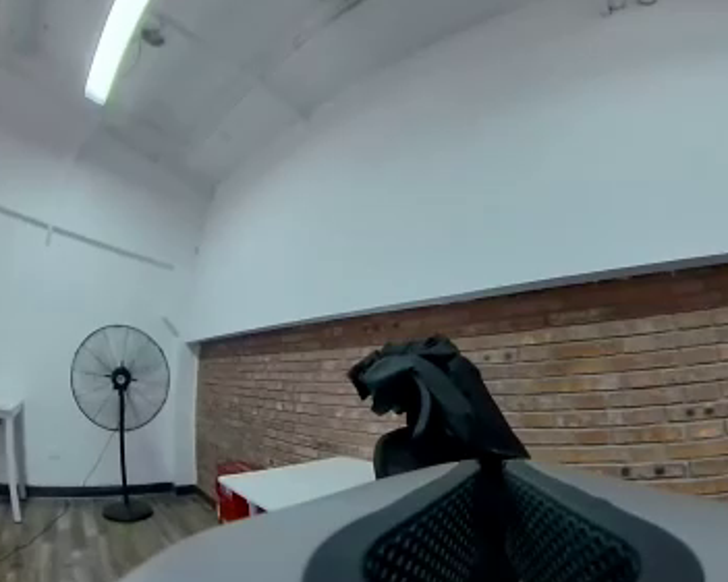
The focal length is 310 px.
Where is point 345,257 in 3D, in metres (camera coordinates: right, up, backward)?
(-0.093, 0.161, -1.589)

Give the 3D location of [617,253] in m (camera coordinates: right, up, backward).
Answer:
(0.740, 0.129, -0.728)

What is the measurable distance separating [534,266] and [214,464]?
2.789 m

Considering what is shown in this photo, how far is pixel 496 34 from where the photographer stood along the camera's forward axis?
1.372 m

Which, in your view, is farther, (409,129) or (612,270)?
(409,129)

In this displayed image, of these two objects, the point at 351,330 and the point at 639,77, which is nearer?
the point at 639,77

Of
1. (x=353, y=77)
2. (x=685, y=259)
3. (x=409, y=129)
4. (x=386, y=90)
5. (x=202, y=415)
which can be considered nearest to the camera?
(x=685, y=259)

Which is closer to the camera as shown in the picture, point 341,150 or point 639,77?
point 639,77

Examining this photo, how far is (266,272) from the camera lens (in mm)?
2125

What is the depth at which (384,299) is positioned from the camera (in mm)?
1335

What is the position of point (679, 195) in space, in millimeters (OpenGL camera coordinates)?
(925, 330, -616)

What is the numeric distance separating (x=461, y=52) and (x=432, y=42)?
13.19 inches

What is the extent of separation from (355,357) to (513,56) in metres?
1.685

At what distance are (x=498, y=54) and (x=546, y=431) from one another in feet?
5.836

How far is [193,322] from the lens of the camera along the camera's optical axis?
294.4 cm

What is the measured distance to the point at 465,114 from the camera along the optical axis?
132.1 cm

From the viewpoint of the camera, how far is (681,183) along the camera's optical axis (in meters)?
0.616

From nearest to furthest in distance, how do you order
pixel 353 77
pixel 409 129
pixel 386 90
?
pixel 409 129 < pixel 386 90 < pixel 353 77

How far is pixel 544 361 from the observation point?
911mm

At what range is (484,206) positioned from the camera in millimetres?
1113

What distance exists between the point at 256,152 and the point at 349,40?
1.454 meters

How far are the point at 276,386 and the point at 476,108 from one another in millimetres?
1884

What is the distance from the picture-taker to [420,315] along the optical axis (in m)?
1.341
